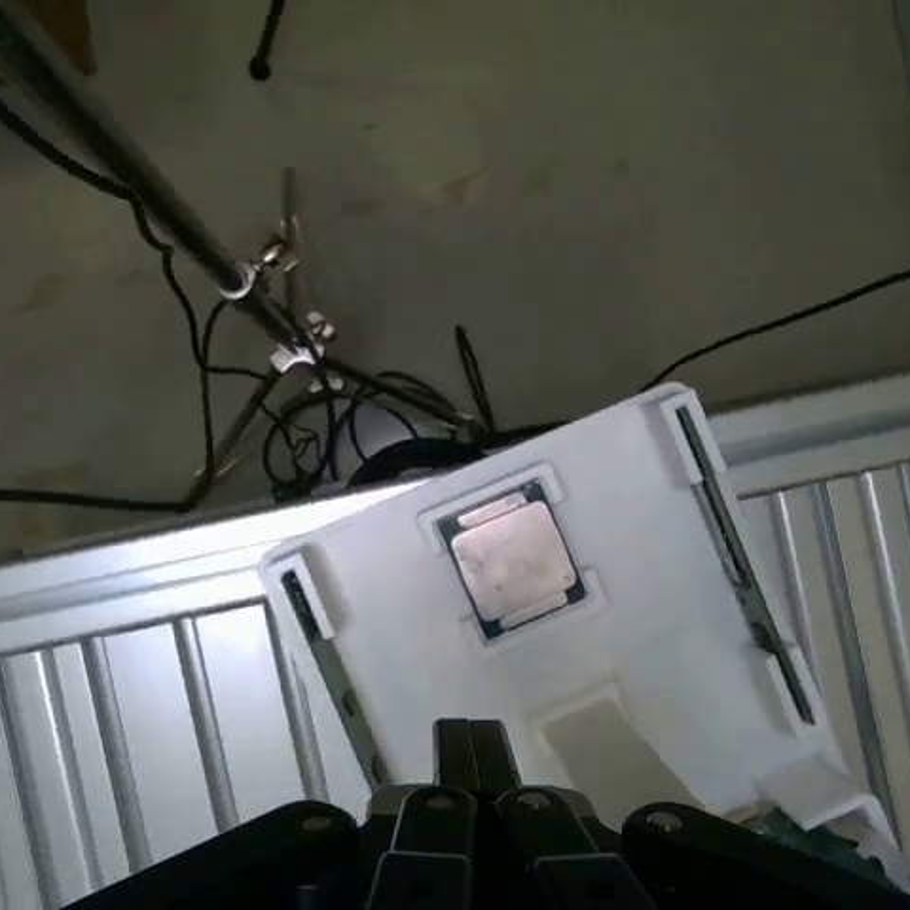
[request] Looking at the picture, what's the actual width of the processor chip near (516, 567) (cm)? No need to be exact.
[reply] About 4 cm.
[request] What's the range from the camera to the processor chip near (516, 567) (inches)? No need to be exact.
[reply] The depth is 12 in.
